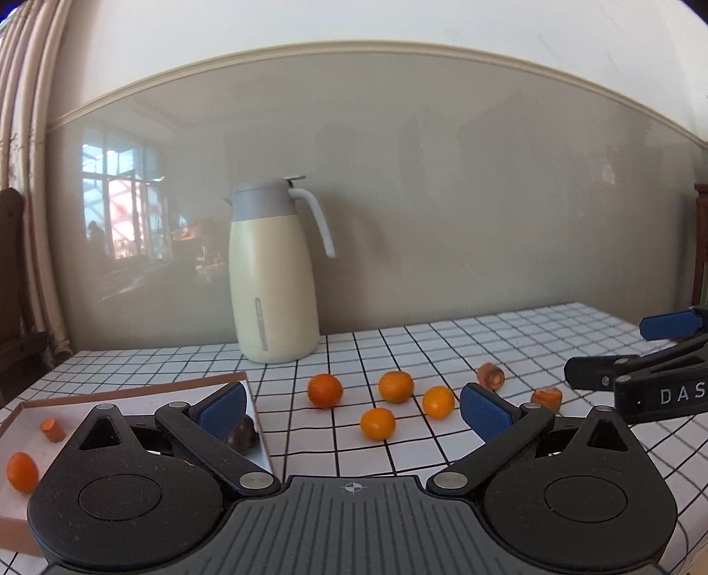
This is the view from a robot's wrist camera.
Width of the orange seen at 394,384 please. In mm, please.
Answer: roughly 39 millimetres
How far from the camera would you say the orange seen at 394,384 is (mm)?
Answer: 358 millimetres, roughly.
